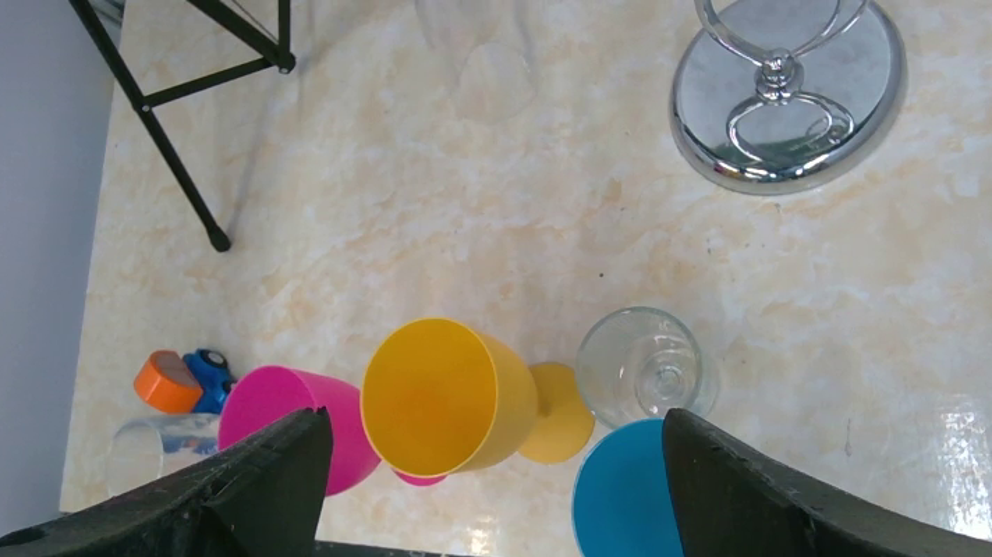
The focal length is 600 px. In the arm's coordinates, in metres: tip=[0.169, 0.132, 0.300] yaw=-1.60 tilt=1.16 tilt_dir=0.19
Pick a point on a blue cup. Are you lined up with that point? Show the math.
Blue cup: at (623, 515)
Going straight down, the gripper lands at: (632, 447)
Offset right in the image ~ -0.007 m
Offset up in the image ~ -0.029 m
Image right, in the arm's axes = (cos(yaw), sin(yaw)) = (cos(-1.60), sin(-1.60)) = (-0.029, -1.000)
Image up, in the arm's axes = (-sin(yaw), cos(yaw)) = (1.000, -0.029)
Move = offset right * image right + offset up * image up = -0.007 * (-0.029, -1.000) + (-0.029) * (1.000, -0.029) = (-0.029, 0.008) m
New position = tip + move = (0.169, 0.132) + (-0.029, 0.008) = (0.140, 0.140) m
Length of the move = sqrt((-0.029)**2 + 0.008**2) = 0.030 m
Lined up (within 0.02 m)? 0.030 >= 0.02, so no
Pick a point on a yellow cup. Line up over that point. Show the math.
Yellow cup: at (452, 403)
Going straight down, the gripper lands at: (632, 447)
Offset right in the image ~ -0.113 m
Offset up in the image ~ 0.031 m
Image right, in the arm's axes = (cos(yaw), sin(yaw)) = (cos(-1.60), sin(-1.60)) = (-0.029, -1.000)
Image up, in the arm's axes = (-sin(yaw), cos(yaw)) = (1.000, -0.029)
Move = offset right * image right + offset up * image up = -0.113 * (-0.029, -1.000) + 0.031 * (1.000, -0.029) = (0.034, 0.112) m
New position = tip + move = (0.169, 0.132) + (0.034, 0.112) = (0.203, 0.244) m
Length of the move = sqrt(0.034**2 + 0.112**2) = 0.117 m
Lined up before the move (within 0.02 m)? 0.117 >= 0.02, so no
